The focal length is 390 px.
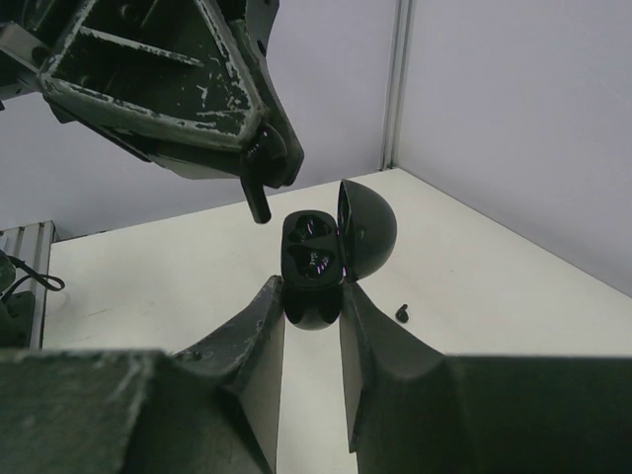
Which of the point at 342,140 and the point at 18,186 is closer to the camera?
the point at 18,186

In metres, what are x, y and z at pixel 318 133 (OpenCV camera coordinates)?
(0.002, -0.232, 0.844)

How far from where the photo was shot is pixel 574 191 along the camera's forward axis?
575mm

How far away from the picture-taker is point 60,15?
138 mm

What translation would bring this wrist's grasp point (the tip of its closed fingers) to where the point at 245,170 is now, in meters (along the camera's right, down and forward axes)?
(-0.020, -0.039, -0.033)

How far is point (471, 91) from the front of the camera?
696 mm

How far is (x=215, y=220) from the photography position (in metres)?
0.679

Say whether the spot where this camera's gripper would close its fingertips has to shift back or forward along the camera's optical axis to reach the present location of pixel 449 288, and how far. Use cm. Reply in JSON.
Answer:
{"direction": "forward", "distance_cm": 37.9}

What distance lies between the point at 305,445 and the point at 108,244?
458mm

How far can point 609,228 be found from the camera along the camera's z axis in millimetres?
543

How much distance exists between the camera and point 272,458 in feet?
0.320

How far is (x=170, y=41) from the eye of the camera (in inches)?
5.14

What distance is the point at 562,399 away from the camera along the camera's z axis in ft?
0.104

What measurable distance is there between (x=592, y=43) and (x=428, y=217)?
0.336m

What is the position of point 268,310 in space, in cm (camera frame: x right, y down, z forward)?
(-1.4, 2.0, 10.7)

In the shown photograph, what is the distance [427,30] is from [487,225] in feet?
1.329

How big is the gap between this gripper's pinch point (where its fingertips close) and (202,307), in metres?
0.380

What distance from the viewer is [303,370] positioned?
413 millimetres

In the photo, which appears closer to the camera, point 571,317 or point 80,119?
point 80,119

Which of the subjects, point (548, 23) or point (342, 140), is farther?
point (342, 140)

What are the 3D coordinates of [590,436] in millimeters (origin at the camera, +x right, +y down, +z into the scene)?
(21, 15, 30)

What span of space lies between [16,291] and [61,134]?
268 mm

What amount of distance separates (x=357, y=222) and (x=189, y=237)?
0.556m

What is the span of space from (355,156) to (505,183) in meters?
0.356

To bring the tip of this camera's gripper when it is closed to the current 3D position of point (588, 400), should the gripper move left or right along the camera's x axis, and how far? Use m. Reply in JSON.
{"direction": "right", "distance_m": 0.024}

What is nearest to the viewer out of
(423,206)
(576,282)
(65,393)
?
(65,393)

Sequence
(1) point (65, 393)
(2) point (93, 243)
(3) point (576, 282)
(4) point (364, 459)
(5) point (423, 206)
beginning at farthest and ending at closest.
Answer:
(5) point (423, 206) → (2) point (93, 243) → (3) point (576, 282) → (4) point (364, 459) → (1) point (65, 393)
